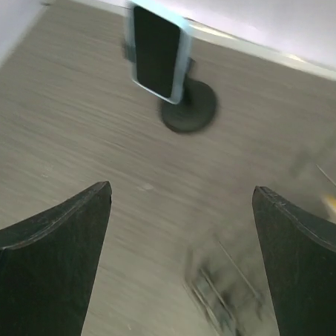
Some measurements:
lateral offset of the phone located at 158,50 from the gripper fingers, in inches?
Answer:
left by 1.3
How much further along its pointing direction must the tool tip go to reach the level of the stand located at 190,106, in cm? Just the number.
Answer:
33.5
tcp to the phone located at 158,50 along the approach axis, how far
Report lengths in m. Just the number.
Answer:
0.265
